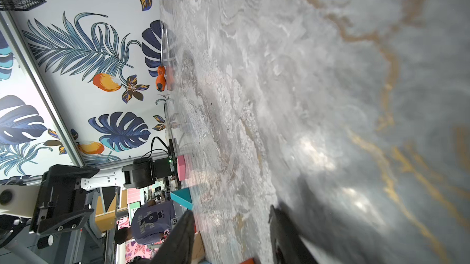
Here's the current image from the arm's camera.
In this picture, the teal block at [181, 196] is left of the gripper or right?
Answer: For the teal block at [181, 196], it's left.
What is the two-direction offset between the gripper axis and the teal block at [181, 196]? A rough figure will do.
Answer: Go 12 centimetres left and 22 centimetres down.
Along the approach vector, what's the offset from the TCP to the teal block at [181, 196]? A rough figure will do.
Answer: Around 21 centimetres forward.
